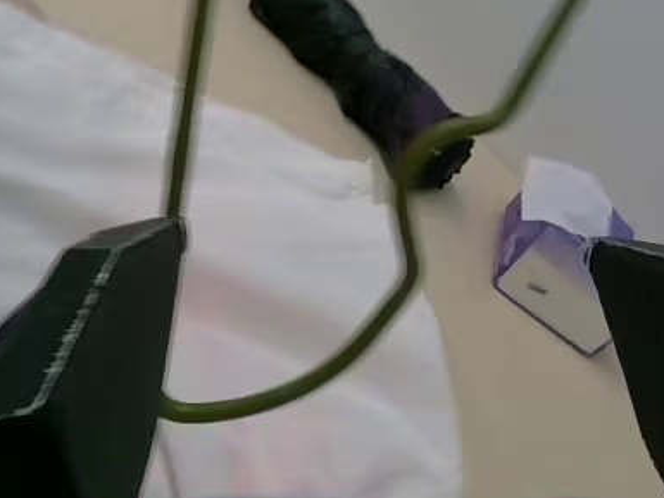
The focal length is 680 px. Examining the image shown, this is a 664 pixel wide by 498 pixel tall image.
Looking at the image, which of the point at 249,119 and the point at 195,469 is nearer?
the point at 195,469

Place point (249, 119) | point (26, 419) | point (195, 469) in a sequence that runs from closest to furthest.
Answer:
1. point (26, 419)
2. point (195, 469)
3. point (249, 119)

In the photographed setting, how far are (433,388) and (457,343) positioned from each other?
0.08 m

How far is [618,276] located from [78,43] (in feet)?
1.16

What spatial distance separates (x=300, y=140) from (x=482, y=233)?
0.534 feet

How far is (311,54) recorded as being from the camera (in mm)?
543

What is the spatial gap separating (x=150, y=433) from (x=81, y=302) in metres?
0.02

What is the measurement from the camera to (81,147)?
313 mm

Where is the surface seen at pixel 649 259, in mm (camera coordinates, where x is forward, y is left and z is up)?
(87, -41, -1)

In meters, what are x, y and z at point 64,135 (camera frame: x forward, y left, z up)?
(0.311, 0.122, 0.052)

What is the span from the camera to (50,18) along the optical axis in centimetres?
39.6

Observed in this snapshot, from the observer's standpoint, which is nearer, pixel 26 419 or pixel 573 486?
pixel 26 419

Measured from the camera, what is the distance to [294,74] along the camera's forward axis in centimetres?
53.4

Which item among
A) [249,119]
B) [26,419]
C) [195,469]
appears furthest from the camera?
[249,119]

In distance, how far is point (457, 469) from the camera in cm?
29.5

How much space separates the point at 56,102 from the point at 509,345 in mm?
300

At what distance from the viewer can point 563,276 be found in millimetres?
464

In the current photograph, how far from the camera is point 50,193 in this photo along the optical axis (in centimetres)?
27.9

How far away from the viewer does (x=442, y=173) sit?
1.666ft

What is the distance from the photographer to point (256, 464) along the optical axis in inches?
9.49

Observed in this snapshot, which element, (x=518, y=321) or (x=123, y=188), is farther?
(x=518, y=321)

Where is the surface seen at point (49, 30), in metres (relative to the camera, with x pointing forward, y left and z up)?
(0.366, 0.154, 0.119)

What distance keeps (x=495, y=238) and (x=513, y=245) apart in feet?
0.19
